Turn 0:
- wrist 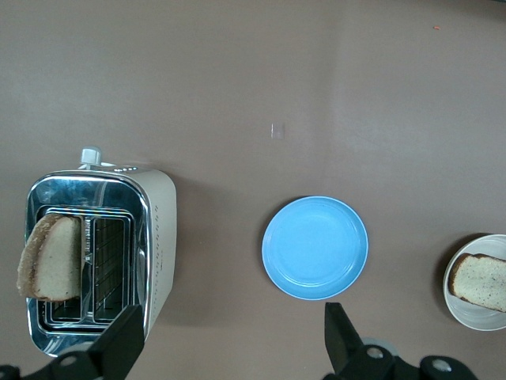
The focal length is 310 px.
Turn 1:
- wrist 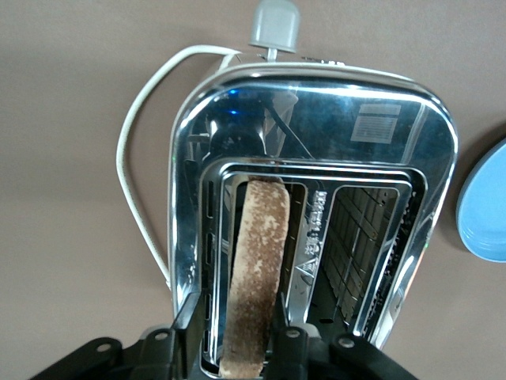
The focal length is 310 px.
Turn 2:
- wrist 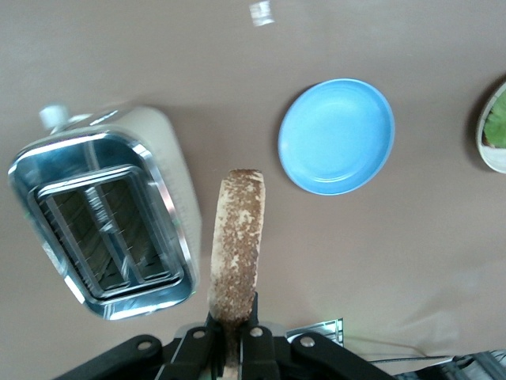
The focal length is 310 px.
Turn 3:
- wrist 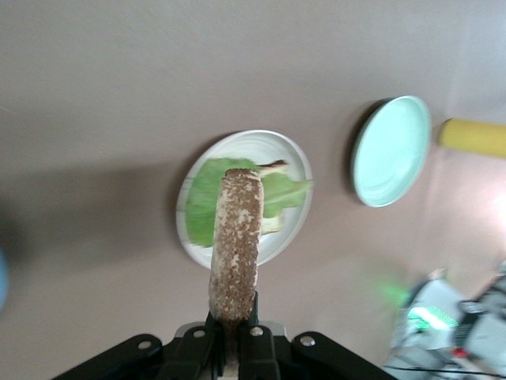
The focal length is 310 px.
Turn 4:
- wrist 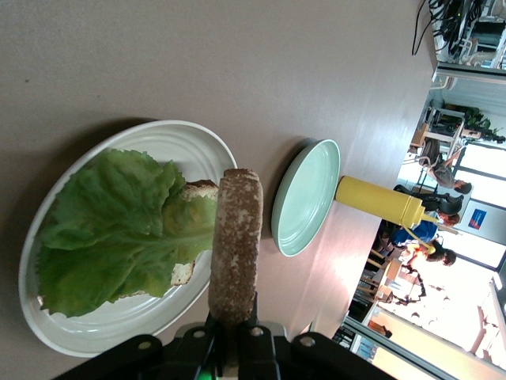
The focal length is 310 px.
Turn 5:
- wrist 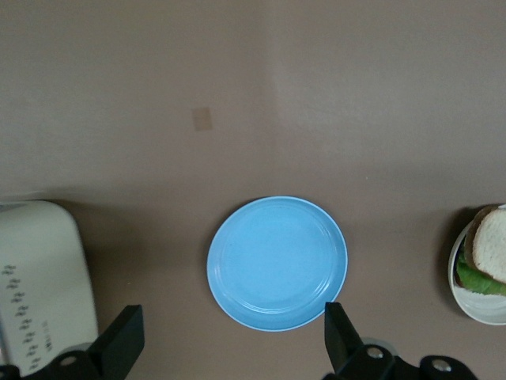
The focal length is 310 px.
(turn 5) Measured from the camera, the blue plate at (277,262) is 443 mm away.
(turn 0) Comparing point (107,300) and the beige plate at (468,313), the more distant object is the beige plate at (468,313).
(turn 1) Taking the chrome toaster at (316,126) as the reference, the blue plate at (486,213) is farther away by 255 mm.
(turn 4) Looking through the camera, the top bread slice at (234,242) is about 124 mm away.
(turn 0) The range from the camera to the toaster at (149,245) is 390 mm.
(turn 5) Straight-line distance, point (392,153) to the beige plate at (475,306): 287 mm.
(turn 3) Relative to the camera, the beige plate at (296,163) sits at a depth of 435 mm.
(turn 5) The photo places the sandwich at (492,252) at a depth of 439 mm.
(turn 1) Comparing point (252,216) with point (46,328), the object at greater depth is point (46,328).
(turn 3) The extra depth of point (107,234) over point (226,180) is 209 mm.
